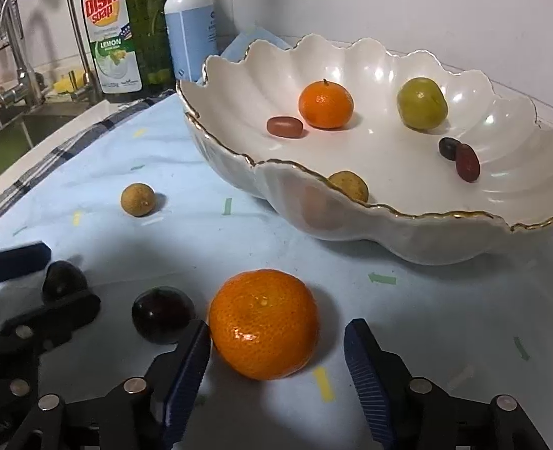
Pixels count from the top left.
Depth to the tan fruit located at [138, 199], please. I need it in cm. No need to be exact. Roughly 18 cm.
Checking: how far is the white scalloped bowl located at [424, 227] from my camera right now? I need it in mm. Roughly 95 mm from the viewpoint.
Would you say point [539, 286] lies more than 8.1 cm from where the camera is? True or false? true
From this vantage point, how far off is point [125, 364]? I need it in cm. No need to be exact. 12 cm.
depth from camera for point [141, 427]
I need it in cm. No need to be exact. 6 cm or so.
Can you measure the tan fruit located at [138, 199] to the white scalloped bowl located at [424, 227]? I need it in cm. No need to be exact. That's roughly 16 cm.
